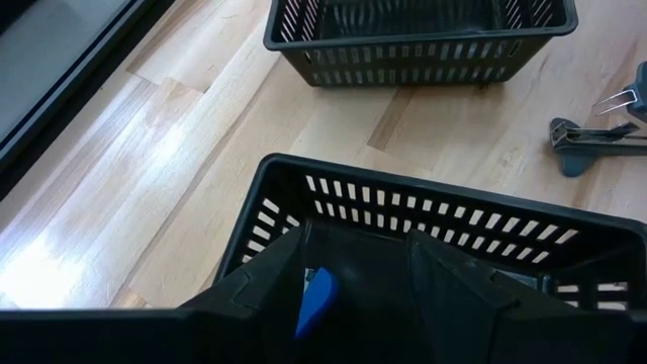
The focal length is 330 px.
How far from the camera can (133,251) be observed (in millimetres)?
210

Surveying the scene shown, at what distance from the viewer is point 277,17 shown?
0.195 m

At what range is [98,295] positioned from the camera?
20.3cm

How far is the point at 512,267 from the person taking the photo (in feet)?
0.538

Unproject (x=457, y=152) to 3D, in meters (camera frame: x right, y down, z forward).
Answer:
(0.079, -0.020, 0.197)

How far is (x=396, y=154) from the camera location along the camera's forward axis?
0.203m

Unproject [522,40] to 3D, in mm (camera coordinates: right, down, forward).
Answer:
(97, -72, 161)

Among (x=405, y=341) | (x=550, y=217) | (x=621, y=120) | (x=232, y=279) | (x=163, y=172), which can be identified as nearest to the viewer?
(x=232, y=279)

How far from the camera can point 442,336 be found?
0.263ft

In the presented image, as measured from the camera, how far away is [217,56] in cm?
26.4

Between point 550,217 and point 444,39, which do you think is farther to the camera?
point 444,39

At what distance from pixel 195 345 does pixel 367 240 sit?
15.1 centimetres

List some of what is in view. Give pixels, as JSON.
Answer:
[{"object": "black mesh bin", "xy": [435, 197]}]

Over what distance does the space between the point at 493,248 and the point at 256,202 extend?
11.8 cm

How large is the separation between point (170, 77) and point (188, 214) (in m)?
0.124

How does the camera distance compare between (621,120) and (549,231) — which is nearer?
(549,231)

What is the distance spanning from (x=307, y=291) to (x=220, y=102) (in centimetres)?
15.7

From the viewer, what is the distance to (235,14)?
0.920 ft
